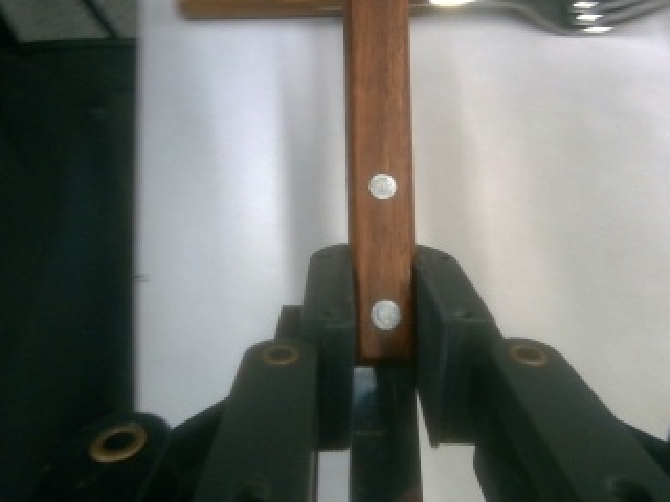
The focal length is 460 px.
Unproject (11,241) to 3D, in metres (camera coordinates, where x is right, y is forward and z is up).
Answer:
(-0.123, 0.173, 0.004)

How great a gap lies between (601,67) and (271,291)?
157mm

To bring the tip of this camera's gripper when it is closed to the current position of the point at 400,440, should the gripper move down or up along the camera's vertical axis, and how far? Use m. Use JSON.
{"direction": "down", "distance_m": 0.026}

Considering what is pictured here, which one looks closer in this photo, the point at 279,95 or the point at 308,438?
the point at 308,438

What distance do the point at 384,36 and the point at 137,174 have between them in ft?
0.37

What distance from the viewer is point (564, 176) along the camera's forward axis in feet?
0.54

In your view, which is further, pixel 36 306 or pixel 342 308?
pixel 36 306

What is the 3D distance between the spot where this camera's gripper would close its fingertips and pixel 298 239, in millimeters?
51

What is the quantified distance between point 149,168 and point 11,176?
0.07 m

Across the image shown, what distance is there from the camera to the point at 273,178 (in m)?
0.16

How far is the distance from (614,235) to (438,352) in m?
0.12

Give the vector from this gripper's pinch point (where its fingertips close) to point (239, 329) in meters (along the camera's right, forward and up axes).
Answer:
(-0.041, 0.035, -0.019)

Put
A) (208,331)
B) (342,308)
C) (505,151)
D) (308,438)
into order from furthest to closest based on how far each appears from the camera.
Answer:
(505,151)
(208,331)
(342,308)
(308,438)

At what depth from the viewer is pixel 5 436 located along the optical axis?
0.15m

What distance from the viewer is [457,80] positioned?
17.7 cm

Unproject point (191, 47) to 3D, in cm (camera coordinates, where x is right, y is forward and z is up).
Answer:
(-5.7, 18.0, 8.1)

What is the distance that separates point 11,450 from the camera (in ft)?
0.48

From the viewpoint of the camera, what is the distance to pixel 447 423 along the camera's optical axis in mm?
73

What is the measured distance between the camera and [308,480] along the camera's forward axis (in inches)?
1.87

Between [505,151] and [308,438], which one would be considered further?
[505,151]

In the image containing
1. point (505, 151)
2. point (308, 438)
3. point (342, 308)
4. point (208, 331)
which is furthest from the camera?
point (505, 151)

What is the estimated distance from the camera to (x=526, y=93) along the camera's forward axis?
0.18 m

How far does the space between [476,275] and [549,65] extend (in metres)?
0.09

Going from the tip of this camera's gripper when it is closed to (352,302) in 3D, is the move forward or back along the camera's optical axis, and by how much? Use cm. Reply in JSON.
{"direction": "back", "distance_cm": 3.4}

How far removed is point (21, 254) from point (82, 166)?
5.3cm

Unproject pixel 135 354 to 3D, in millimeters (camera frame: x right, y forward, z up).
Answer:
(-69, 156, -36)

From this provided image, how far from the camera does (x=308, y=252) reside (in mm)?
156
